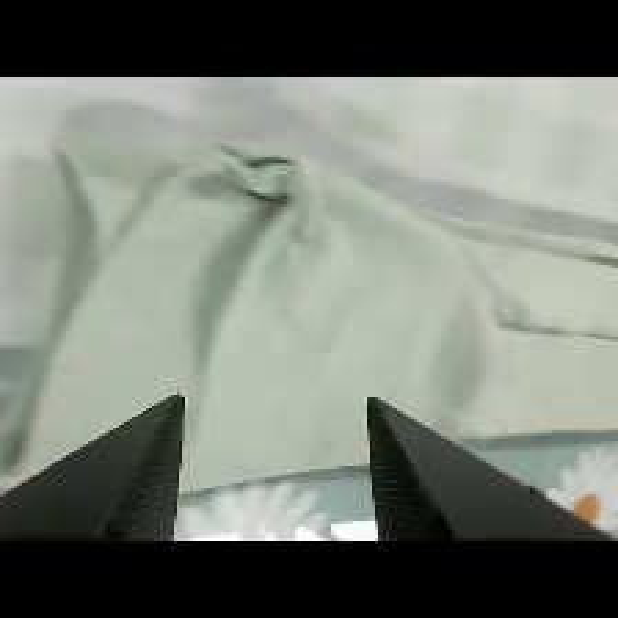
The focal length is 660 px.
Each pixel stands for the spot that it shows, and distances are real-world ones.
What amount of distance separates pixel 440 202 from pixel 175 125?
0.543ft

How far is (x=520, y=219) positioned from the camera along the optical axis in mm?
423

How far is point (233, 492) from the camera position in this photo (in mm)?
369

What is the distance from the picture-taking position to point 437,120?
1.202 feet

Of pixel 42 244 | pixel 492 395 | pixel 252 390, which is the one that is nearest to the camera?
pixel 42 244

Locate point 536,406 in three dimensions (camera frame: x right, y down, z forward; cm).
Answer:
(18.2, 6.4, 48.4)

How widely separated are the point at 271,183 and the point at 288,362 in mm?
99

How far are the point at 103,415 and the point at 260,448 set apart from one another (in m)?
0.09

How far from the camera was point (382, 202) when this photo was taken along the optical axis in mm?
367

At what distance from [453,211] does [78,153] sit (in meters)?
0.22

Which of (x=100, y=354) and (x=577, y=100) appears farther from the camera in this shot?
(x=577, y=100)

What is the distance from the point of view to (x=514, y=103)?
1.274 feet

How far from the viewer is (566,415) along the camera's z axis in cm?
50.5

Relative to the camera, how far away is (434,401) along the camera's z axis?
1.414 feet

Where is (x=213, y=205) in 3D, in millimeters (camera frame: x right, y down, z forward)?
(-36, -55, 321)

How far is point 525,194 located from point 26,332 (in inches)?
12.02

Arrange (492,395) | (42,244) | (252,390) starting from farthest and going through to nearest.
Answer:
(492,395) → (252,390) → (42,244)

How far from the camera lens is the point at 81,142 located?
28.2 centimetres

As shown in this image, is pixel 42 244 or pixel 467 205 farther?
pixel 467 205

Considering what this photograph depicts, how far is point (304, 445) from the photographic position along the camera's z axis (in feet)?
1.27

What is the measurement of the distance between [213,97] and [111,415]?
0.522 feet

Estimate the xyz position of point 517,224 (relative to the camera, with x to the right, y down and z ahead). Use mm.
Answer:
(146, -61, 423)

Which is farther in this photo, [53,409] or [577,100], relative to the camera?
[577,100]
